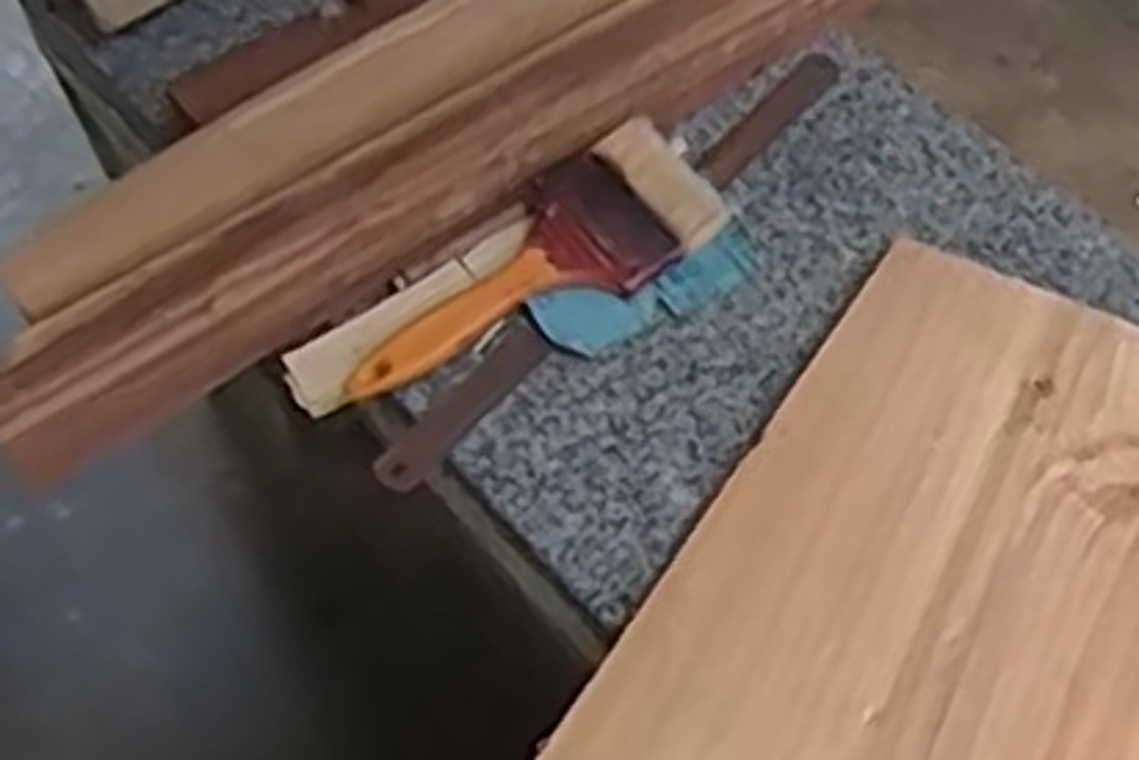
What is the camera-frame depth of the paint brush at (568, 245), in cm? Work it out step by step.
Edges: (350, 405), (685, 161)
Physical size across the view ≈ 18.4 cm
Size in the image = √((685 - 350)² + (405 - 161)²) = 414 px
Focal length ≈ 1570 px
Distance = focal length × physical size / size in the image = 1570 × 18.4 / 414 = 69.8 cm
